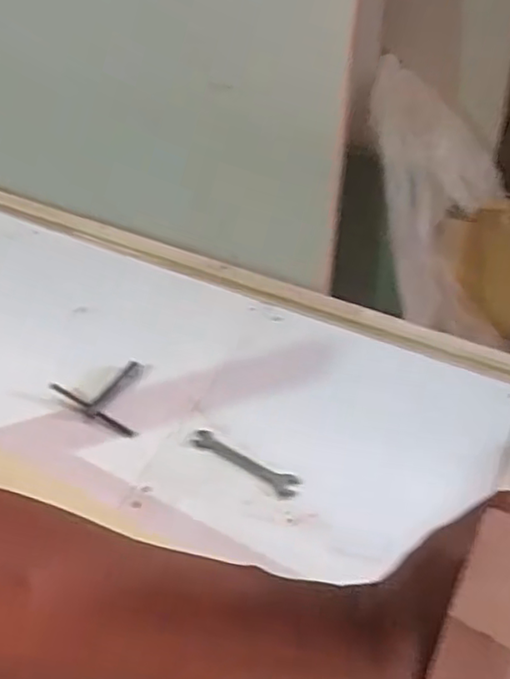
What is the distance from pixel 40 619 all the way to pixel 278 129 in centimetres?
159.4

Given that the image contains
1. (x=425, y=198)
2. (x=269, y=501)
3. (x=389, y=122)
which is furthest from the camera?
(x=425, y=198)

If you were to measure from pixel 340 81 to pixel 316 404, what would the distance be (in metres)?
1.009

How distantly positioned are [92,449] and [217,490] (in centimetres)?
13.2

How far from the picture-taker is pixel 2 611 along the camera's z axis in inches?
10.86

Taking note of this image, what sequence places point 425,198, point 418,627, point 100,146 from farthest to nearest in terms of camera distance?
point 100,146, point 425,198, point 418,627

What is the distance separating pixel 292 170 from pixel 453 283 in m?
0.578

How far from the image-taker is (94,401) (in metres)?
0.681

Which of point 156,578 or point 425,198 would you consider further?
point 425,198

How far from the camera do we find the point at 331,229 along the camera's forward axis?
1.913 meters

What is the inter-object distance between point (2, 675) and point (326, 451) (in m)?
0.369

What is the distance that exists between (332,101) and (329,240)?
0.511m

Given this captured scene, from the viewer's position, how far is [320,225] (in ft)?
6.314

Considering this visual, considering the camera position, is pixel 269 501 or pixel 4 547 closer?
pixel 4 547

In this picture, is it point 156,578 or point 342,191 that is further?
point 342,191

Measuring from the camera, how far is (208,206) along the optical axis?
80.52 inches

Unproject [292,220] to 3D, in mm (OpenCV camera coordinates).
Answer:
(116, -364, 1963)

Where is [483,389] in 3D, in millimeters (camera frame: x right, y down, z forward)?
(239, 52, 651)

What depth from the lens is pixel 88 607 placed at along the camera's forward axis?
283 millimetres

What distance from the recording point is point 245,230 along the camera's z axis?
2.056 meters

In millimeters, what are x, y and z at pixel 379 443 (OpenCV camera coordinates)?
(121, 101, 616)

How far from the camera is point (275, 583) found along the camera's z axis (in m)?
0.316

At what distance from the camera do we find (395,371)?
67.7 cm
